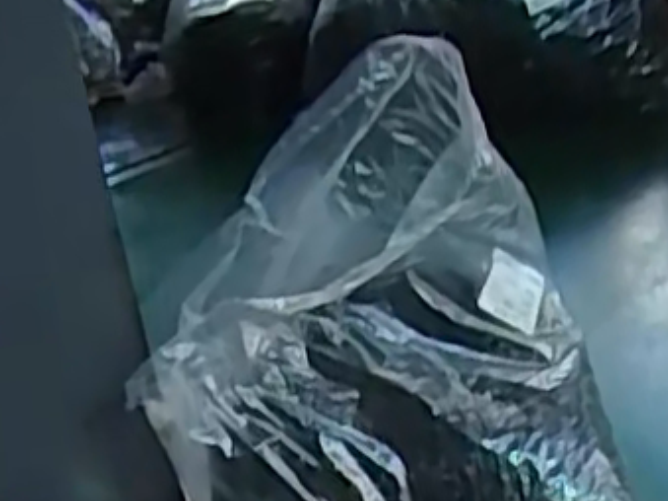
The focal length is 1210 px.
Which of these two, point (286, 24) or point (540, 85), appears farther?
point (286, 24)

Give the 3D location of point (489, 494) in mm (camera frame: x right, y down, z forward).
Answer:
(64, 99, 492)

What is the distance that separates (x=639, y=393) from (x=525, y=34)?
0.338 m

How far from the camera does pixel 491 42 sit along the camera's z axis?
0.842 metres

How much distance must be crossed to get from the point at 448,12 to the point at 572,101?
0.114 m

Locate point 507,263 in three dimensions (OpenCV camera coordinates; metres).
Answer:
(0.079, 0.006, 0.550)

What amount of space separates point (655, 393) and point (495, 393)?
120mm

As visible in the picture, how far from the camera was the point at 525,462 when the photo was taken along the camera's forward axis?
0.497 m

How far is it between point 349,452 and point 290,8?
572 mm

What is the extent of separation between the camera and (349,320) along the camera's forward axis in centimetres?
51.6

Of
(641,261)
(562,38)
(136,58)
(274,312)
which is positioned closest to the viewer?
(274,312)

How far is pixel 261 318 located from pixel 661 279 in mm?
282

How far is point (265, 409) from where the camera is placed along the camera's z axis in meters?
0.493

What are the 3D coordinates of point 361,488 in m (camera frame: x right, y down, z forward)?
(0.011, 0.097, 0.495)

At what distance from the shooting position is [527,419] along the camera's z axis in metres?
0.512

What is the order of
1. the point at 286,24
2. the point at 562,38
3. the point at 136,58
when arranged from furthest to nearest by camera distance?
the point at 136,58, the point at 286,24, the point at 562,38

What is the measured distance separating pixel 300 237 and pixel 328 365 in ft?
0.182

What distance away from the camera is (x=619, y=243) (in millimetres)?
756

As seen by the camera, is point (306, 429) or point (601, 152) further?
point (601, 152)

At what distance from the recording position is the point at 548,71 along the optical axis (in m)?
0.859

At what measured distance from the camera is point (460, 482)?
0.497 metres

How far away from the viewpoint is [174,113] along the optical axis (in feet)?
3.697
